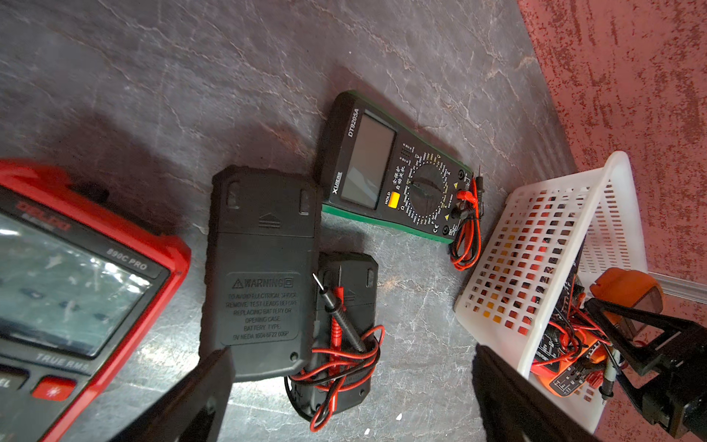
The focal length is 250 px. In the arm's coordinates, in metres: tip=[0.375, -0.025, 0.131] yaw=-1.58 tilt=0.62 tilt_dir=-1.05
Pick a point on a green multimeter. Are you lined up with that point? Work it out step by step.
Green multimeter: pixel (398, 172)
Where the gripper would land if lowered straight down: (294, 290)
Offset right in the image ≈ 0.101 m
Offset up in the image ≈ 0.066 m
Image right, in the arm's axes = (cos(yaw), sin(yaw)) = (cos(-1.58), sin(-1.58)) = (-0.009, -1.000)
Image up, in the arm's axes = (-sin(yaw), cos(yaw)) = (1.000, -0.009)
Move = offset right × image right + offset up × image up = 0.101 × (-0.009, -1.000) + 0.066 × (1.000, -0.009) = (0.065, -0.102) m
New position = tip + move = (0.375, -0.025) + (0.065, -0.102) = (0.440, -0.127) m
Distance to move = √(0.065² + (-0.102)²) = 0.121 m
Lined up (within 0.02 m)? 0.121 ≥ 0.02, so no
